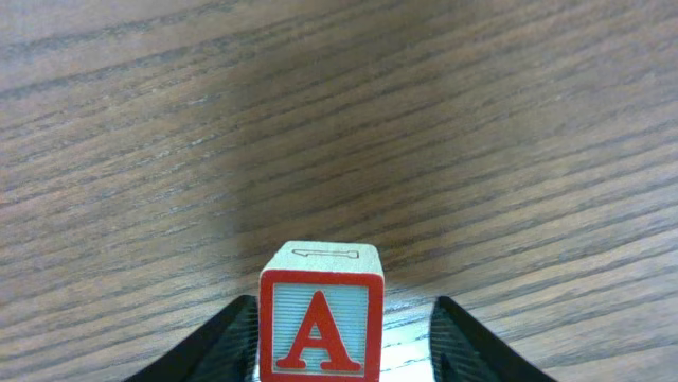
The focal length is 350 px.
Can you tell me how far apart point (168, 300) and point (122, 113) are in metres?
0.06

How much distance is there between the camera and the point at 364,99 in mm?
109

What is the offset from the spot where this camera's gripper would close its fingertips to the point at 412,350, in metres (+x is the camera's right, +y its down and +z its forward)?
(0.025, 0.020, 0.020)

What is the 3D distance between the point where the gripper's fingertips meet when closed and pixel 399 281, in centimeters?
2.7

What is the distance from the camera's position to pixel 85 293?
11.6 cm

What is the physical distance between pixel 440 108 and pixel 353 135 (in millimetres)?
29

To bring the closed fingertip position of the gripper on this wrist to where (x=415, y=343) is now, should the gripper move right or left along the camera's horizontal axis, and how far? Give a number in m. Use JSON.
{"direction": "right", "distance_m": 0.026}

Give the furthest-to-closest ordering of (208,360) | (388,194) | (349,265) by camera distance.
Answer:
(388,194), (349,265), (208,360)

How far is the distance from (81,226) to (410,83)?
11.9cm

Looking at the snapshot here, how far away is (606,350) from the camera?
0.373ft

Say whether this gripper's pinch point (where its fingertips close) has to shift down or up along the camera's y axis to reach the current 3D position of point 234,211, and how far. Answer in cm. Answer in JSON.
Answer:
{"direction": "up", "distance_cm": 2.7}

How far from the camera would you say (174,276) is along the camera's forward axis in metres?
0.12

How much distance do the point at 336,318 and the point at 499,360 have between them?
3.9 centimetres

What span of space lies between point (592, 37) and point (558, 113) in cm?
2.5

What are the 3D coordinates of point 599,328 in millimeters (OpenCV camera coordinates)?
(86, 46, 113)

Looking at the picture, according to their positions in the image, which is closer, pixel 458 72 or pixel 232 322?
pixel 232 322

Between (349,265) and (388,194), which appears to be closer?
(349,265)

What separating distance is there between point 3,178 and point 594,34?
0.647 ft

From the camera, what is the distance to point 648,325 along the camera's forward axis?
0.11 meters

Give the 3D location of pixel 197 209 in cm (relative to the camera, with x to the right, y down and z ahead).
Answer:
(-4.8, 0.6, 11.3)

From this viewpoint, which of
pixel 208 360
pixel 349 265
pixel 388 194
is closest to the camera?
pixel 208 360

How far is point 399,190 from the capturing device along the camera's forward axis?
4.38 inches

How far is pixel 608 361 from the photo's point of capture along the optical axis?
11.4 cm

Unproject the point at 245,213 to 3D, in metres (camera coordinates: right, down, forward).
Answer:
(-0.032, 0.007, 0.113)

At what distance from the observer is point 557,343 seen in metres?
0.11

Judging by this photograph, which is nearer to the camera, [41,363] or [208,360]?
[208,360]

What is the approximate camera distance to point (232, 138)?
11.1 cm
